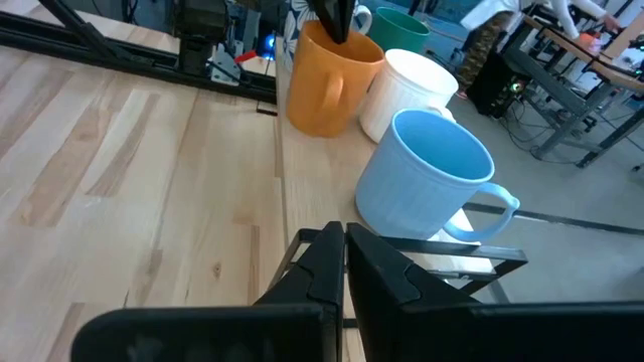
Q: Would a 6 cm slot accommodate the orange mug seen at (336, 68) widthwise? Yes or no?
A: No
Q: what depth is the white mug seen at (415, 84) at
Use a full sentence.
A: Seen from the camera, the white mug seen at (415, 84) lies at a depth of 32.2 cm.
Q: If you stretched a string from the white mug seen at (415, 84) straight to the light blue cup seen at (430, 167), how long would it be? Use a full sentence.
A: The vector from the white mug seen at (415, 84) to the light blue cup seen at (430, 167) has a length of 13.4 cm.
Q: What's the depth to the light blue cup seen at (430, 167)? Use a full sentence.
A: The light blue cup seen at (430, 167) has a depth from the camera of 22.1 cm.
